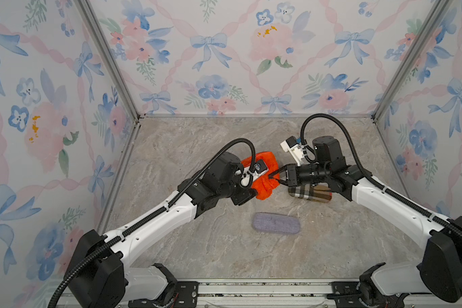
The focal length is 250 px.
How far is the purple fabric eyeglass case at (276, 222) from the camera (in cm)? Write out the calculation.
Real span ≈ 17.1 cm
Edge pixels: (251, 220), (301, 225)
Apparent span = sqrt((301 - 251)^2 + (225 - 220)^2) = 50 px
Distance from the camera = focal length * real span / apparent span = 250 * 17.1 / 50 = 85.5 cm
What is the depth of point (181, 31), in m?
0.95
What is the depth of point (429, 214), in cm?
47.5
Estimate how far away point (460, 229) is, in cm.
43.3
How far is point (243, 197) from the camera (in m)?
0.71
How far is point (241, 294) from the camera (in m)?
0.77
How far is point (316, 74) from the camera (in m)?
1.10
